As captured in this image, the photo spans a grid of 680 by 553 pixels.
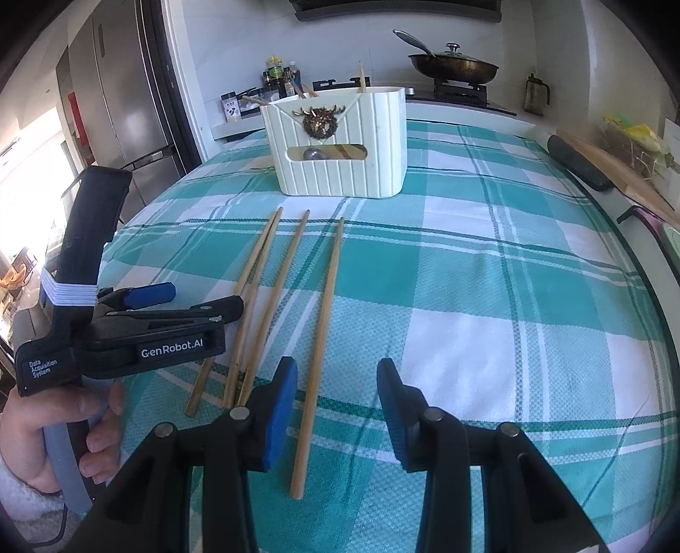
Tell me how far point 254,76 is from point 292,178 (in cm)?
102.4

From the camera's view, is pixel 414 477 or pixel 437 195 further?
pixel 437 195

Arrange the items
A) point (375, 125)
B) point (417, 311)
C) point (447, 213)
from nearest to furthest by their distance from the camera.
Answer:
point (417, 311) → point (375, 125) → point (447, 213)

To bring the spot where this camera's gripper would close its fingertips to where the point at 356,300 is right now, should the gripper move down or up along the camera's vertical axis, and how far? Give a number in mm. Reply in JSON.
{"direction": "up", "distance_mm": 32}

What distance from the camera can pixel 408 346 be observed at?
158 millimetres

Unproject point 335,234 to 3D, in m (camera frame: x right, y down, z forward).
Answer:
(0.000, -0.057, 0.245)

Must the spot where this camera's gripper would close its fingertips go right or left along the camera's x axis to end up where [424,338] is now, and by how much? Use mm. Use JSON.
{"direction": "right", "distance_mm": 56}

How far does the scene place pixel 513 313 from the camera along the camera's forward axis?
161 mm

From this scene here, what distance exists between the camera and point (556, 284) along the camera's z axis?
0.555ft

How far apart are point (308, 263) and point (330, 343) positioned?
0.083 meters

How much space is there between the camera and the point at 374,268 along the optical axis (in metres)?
0.209

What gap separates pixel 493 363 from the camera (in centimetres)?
13.9

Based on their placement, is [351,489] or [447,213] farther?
[447,213]

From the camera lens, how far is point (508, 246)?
0.208 m

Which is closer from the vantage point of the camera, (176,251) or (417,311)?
(417,311)

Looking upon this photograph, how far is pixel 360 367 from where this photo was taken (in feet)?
0.504

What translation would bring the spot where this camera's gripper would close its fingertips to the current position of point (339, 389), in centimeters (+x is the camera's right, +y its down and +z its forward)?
(0.1, 1.9, 1.6)

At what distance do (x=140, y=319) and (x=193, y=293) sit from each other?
10.6 centimetres

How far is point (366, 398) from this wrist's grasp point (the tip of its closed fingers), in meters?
0.030

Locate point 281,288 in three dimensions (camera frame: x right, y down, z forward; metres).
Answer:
(-0.043, -0.004, 0.206)

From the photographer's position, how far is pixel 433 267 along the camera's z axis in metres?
0.202

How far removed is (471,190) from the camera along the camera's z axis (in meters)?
0.285

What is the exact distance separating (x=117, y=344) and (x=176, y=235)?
0.885 ft

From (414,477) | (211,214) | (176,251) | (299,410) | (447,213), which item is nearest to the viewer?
(414,477)

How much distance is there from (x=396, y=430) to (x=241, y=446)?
0.171ft

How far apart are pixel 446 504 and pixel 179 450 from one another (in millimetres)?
77

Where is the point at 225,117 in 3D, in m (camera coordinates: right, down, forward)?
(-0.419, -0.672, 0.759)
